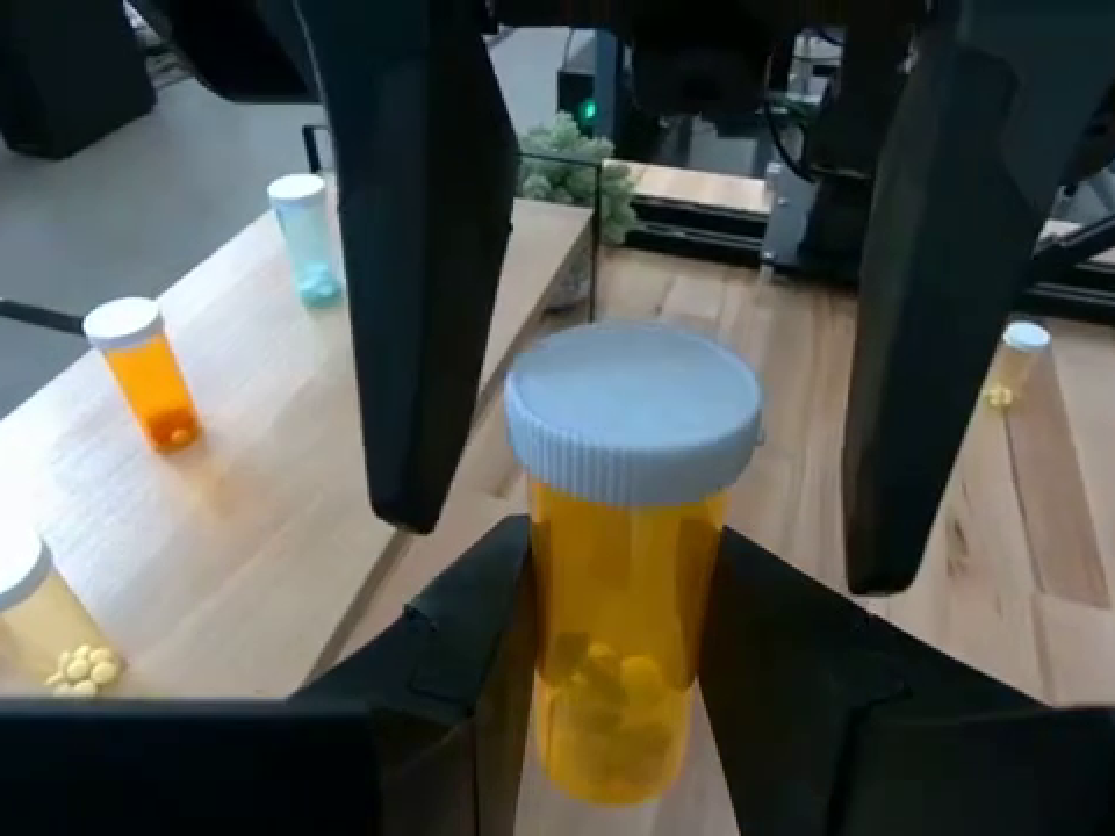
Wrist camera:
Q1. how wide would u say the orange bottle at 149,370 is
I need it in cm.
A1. ~2.4cm.

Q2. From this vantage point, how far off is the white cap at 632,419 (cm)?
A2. ~8.0cm.

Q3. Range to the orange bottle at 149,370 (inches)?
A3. ~11.4in.

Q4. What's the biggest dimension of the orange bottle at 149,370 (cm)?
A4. ~6.5cm.

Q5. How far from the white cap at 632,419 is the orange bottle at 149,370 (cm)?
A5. ~26.6cm.

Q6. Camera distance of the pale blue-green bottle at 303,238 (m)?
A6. ~0.369m.

